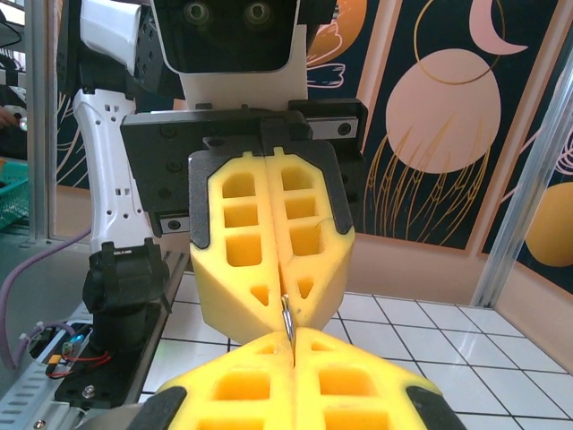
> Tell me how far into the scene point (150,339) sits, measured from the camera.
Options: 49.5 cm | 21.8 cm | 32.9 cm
49.5 cm
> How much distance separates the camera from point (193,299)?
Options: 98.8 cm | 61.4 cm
61.4 cm
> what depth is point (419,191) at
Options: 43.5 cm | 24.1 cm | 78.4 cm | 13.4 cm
78.4 cm
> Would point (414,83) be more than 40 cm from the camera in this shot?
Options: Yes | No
Yes
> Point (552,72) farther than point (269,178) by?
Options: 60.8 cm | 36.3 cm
60.8 cm
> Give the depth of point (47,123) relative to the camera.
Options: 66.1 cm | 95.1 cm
66.1 cm
